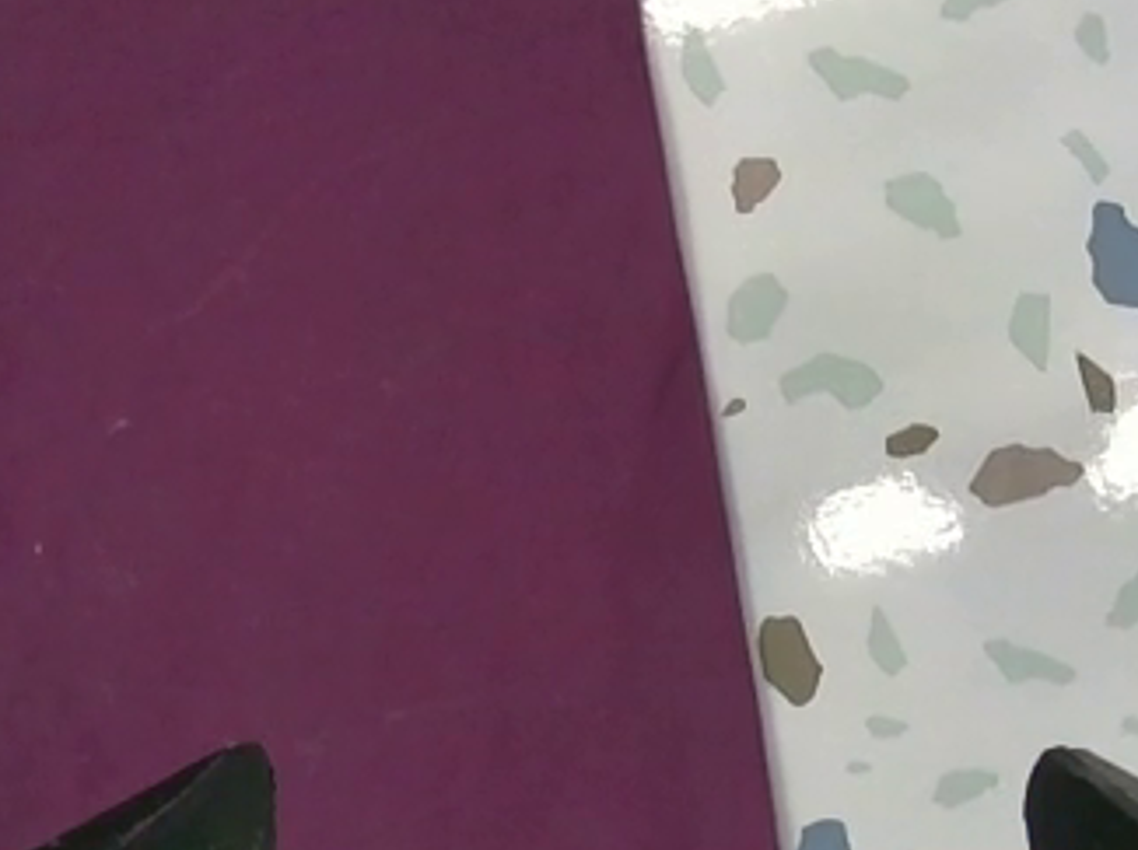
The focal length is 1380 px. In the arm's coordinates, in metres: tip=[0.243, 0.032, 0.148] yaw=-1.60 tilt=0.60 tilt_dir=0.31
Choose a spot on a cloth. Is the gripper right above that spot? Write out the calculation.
Cloth: at (110, 334)
Spot straight below the gripper: (808, 497)
Offset right in the image ~ -0.151 m
Offset up in the image ~ 0.030 m
Image right, in the arm's axes = (cos(yaw), sin(yaw)) = (cos(-1.60), sin(-1.60)) = (-0.029, -1.000)
Image up, in the arm's axes = (-sin(yaw), cos(yaw)) = (1.000, -0.029)
Move = offset right * image right + offset up * image up = -0.151 * (-0.029, -1.000) + 0.030 * (1.000, -0.029) = (0.034, 0.150) m
New position = tip + move = (0.243, 0.032) + (0.034, 0.150) = (0.277, 0.182) m
Length of the move = sqrt(0.034**2 + 0.150**2) = 0.154 m
Lined up (within 0.02 m)? 0.154 >= 0.02, so no
